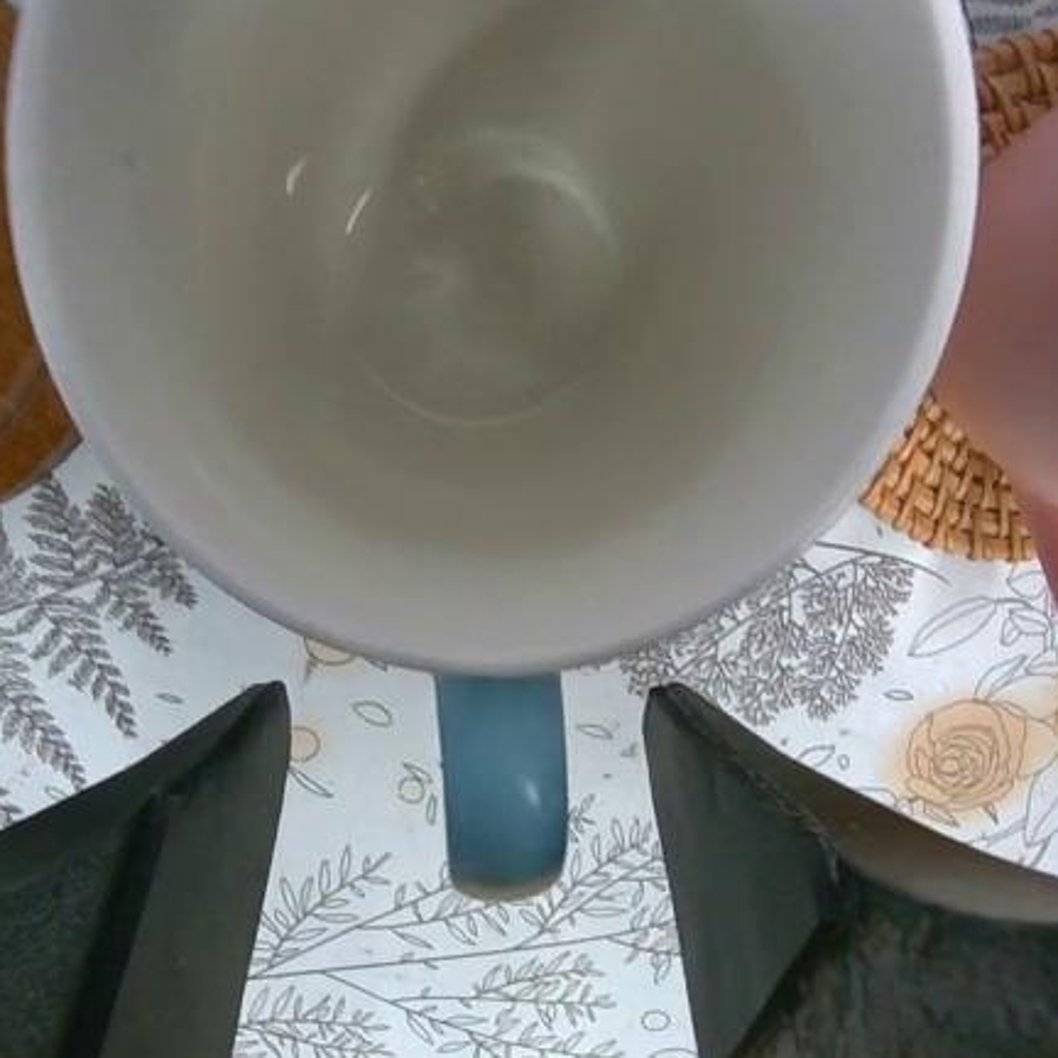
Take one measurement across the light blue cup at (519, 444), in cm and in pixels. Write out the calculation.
Actual size: about 6.9 cm
Opposite edges: (91, 444), (887, 444)
Apparent size = 887 - 91 = 796 px
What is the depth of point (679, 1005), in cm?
22.4
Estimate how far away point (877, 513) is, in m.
0.194
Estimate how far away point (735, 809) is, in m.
0.106
